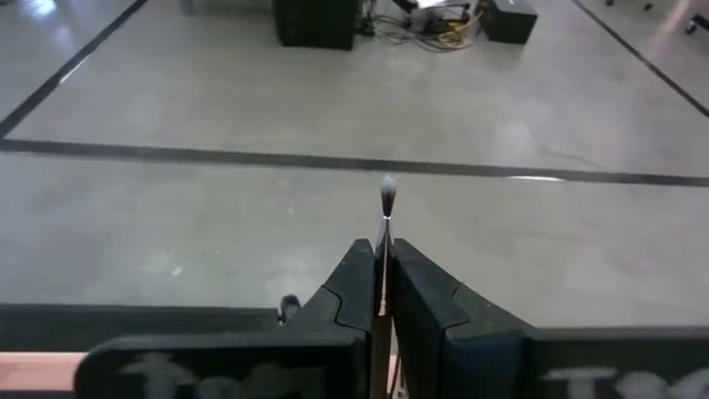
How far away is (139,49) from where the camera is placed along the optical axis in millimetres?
2026

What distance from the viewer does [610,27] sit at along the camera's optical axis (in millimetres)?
3030

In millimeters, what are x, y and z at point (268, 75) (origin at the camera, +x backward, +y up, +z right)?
(-1961, 652, -455)

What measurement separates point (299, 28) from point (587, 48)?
217.7cm

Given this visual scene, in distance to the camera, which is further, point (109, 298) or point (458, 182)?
point (458, 182)

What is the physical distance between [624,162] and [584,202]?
46.3 cm

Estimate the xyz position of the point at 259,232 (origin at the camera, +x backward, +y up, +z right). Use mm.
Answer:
(-1275, -128, -327)

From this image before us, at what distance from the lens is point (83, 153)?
144.9cm

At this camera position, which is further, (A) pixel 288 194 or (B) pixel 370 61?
(B) pixel 370 61

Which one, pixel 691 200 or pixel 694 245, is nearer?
pixel 694 245

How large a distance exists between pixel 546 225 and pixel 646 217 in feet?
1.598

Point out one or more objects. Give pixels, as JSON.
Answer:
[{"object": "brush", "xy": [387, 216]}]

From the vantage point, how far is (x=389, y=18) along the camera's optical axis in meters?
2.627

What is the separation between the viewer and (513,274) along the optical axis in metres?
1.266

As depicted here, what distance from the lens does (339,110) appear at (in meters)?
1.817

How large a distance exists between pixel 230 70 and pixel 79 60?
2.600ft

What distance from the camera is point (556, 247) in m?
1.369

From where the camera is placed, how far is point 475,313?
0.064m
